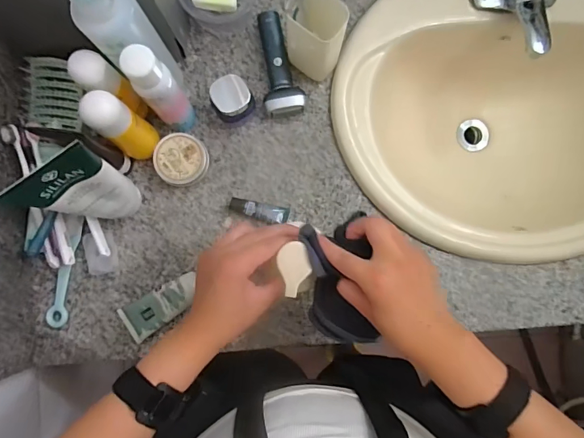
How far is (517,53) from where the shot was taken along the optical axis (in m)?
0.631

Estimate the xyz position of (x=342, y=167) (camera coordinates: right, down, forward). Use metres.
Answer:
(0.073, -0.073, 0.596)

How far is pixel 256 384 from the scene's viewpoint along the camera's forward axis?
576mm

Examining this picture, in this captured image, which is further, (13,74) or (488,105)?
(488,105)

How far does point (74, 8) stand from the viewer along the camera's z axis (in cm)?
41.6

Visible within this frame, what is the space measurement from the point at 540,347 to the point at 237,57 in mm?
1292

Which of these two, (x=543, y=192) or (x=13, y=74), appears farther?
(x=543, y=192)

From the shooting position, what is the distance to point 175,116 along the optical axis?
0.554 meters

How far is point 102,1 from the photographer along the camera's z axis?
401 mm

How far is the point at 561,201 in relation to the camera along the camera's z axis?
650 mm

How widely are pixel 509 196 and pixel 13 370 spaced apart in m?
0.770

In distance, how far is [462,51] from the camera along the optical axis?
65.1 cm

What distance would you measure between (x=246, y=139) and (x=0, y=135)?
11.65 inches

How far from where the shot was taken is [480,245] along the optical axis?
1.925 ft

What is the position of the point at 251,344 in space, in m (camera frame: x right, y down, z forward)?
(-0.053, 0.171, 0.573)

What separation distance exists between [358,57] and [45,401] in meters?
0.651

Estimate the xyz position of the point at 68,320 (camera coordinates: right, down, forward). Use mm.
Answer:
(-295, 135, 575)

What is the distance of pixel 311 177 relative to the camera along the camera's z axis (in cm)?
59.6

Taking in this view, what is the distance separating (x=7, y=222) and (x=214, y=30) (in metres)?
0.369

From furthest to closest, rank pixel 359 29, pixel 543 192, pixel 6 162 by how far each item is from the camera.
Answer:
pixel 543 192 > pixel 359 29 > pixel 6 162

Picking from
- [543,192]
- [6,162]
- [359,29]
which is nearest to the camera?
[6,162]

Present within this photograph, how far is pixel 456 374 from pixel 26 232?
1.764 ft

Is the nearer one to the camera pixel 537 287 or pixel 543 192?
pixel 537 287
